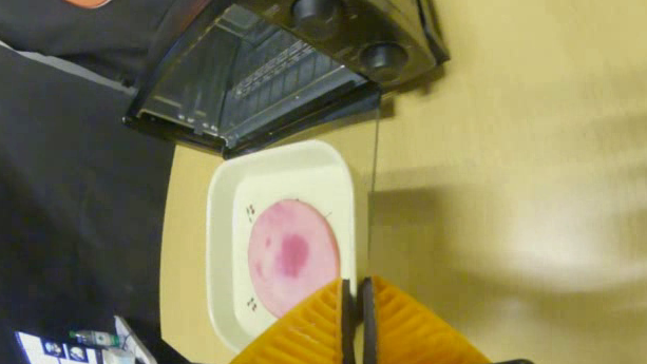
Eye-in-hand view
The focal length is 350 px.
Order point <403, 133> and point <593, 210> by distance to the camera: which is closest?

point <593, 210>

Please tell me the depth of point <490, 290> as seen from the camera. (in millimetres)

roughly 217 millimeters

distance camera point <549, 285>
(in millimetres)

roughly 184 millimeters

I'm trying to figure out if point <547, 325> or point <129, 309> is closer to the camera. Which?

point <547, 325>

What's the depth of point <353, 74> in this frame (millimetres)?

roughly 312 millimeters

